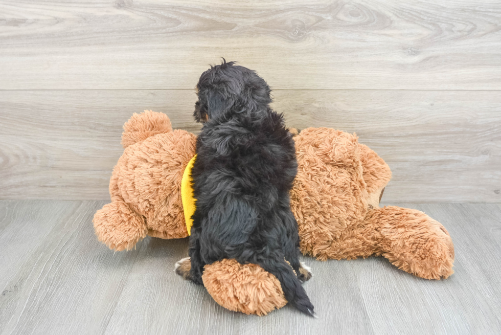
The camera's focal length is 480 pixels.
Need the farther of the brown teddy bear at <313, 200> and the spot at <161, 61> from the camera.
the spot at <161, 61>
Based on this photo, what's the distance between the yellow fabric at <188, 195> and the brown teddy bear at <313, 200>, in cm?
20.3 cm
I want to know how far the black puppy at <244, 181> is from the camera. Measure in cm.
69.8 cm
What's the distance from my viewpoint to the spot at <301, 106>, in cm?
93.4 cm
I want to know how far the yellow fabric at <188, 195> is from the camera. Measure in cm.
75.3 cm
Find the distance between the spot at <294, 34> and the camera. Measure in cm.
88.4 cm
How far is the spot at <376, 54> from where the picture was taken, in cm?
89.7 cm
